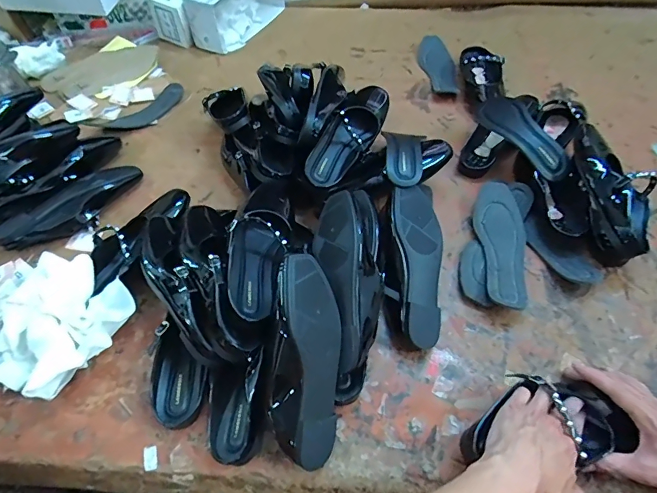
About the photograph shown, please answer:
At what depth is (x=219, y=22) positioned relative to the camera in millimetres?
983

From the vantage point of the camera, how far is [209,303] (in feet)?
1.627

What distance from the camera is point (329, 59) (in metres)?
1.032

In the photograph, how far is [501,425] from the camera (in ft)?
1.499

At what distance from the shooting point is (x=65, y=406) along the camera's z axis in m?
0.526

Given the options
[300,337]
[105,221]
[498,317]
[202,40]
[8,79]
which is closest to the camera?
[300,337]

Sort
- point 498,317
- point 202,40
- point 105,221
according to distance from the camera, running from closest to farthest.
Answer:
1. point 498,317
2. point 105,221
3. point 202,40

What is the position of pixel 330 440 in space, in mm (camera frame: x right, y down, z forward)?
(1, 222, 480)

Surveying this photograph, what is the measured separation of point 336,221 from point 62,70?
804 mm

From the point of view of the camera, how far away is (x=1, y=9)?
38.35 inches

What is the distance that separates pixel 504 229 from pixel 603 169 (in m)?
0.164

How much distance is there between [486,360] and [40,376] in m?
0.574

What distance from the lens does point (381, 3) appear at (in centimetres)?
117.6

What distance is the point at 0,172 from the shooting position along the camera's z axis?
0.616m

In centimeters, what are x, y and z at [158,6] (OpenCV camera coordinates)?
(-41.2, -58.1, 97.7)

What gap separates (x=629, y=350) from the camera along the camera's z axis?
58.1 cm

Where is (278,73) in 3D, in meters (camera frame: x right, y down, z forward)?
(-0.091, -0.310, 0.736)

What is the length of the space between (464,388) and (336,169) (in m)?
0.380

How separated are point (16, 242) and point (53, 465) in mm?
344

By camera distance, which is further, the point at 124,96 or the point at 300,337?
the point at 124,96

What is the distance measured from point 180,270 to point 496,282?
0.445 meters

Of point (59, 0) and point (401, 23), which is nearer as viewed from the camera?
point (59, 0)

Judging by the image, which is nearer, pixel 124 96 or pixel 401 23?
pixel 124 96
